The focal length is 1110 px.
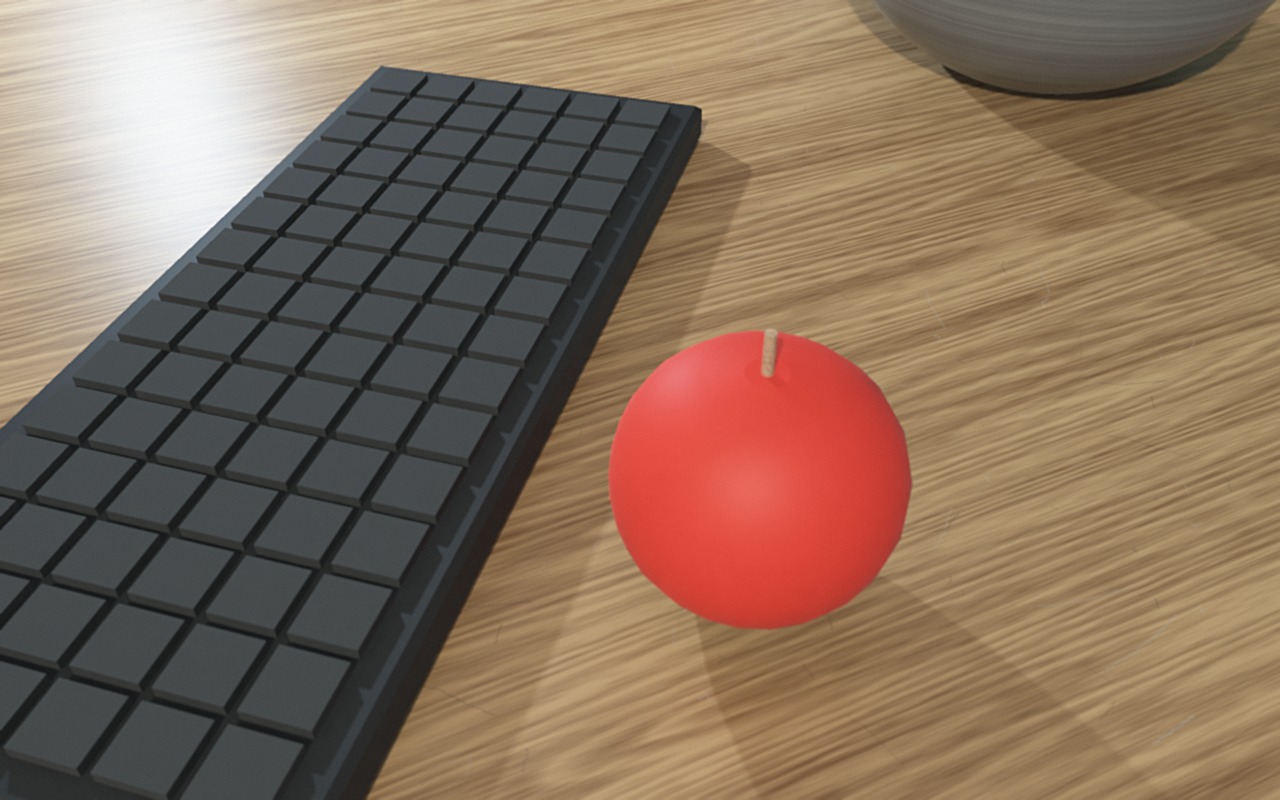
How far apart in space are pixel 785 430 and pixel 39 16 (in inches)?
17.94

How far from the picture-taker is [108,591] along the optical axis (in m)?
0.24

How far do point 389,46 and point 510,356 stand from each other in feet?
0.80

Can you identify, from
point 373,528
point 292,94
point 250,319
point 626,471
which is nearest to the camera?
point 626,471

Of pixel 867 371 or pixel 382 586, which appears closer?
pixel 382 586

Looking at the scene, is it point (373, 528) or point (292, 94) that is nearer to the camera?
point (373, 528)

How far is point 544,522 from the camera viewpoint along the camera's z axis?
10.68 inches

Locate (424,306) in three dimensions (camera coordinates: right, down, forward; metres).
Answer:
(-0.061, -0.027, 0.314)

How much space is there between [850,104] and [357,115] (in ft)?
0.62

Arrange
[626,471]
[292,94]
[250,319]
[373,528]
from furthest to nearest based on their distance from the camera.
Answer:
[292,94], [250,319], [373,528], [626,471]

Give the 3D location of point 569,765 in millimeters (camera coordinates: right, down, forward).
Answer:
(-14, 73, 222)

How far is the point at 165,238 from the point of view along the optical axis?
366 mm

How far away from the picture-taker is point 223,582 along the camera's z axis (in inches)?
9.46

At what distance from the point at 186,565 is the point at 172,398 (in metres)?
0.06

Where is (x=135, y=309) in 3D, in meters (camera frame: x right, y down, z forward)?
(-0.143, -0.026, 0.314)

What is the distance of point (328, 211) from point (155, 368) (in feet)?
0.27

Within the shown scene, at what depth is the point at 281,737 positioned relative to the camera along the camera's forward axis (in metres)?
0.21

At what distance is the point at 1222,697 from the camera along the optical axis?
233 mm

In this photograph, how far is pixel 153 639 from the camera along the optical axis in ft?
0.74

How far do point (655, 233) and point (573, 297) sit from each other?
0.06m

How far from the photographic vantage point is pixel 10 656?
8.91 inches

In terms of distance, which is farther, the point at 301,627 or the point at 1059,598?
the point at 1059,598

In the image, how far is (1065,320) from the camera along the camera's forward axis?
1.081ft
